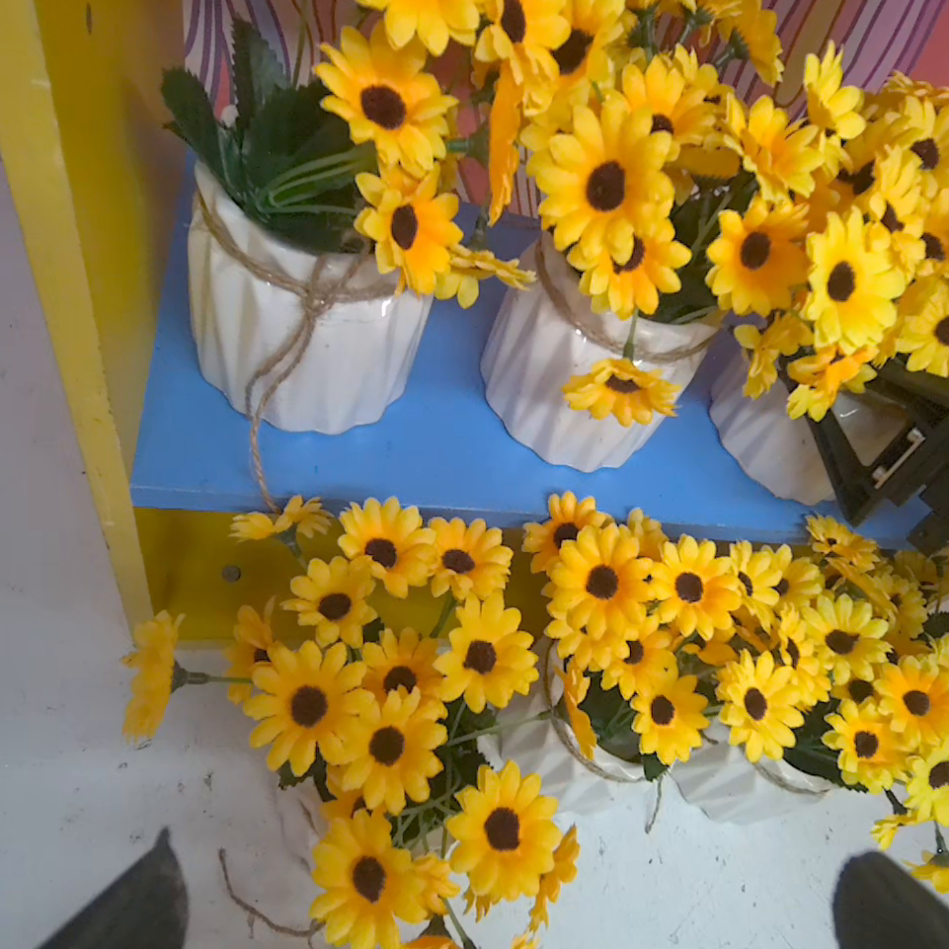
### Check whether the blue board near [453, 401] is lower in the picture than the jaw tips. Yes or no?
No.

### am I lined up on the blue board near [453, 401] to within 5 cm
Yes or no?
Yes.

